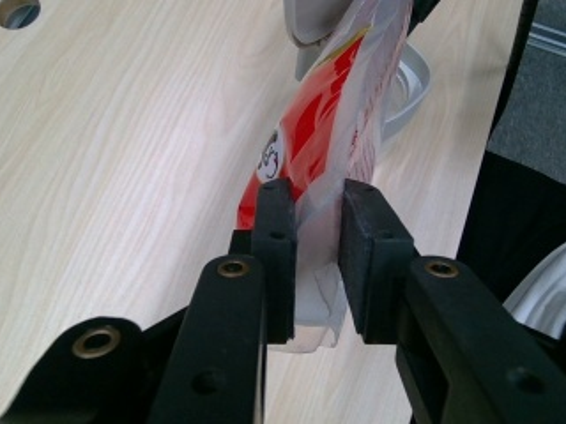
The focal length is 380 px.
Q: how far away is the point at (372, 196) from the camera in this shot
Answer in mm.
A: I'd estimate 104 mm.
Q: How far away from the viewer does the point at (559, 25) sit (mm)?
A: Around 1142 mm.
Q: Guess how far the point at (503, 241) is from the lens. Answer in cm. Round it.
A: About 42 cm from the camera.
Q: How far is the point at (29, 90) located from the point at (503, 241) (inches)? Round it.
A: About 21 in.
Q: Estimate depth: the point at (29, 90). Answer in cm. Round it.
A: 39 cm.
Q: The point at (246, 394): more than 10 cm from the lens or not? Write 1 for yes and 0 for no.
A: 0
